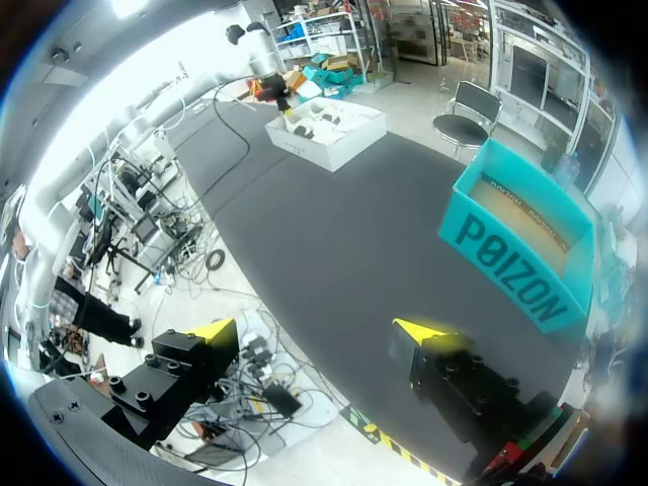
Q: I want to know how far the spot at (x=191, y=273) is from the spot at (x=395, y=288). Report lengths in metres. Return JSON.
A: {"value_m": 1.74}
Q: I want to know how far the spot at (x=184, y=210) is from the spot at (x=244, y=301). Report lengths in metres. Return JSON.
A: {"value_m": 1.40}
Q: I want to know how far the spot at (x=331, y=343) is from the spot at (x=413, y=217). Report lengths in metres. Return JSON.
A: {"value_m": 0.36}
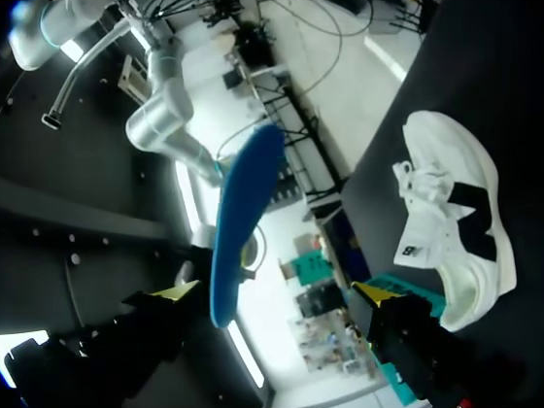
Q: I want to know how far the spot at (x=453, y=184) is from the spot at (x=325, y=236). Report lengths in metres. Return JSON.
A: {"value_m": 2.42}
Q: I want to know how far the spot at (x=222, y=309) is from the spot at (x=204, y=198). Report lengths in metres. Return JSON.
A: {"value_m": 3.56}
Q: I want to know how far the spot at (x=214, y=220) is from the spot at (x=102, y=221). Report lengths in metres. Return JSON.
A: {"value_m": 1.97}
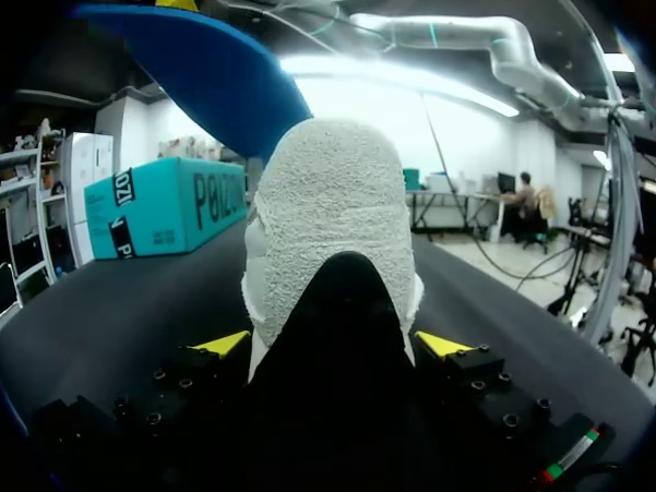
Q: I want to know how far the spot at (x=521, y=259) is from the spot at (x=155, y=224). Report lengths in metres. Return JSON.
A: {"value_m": 3.44}
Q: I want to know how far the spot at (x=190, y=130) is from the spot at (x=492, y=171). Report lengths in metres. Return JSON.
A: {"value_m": 5.07}
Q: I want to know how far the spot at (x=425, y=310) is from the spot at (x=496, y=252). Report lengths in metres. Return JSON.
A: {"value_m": 3.25}
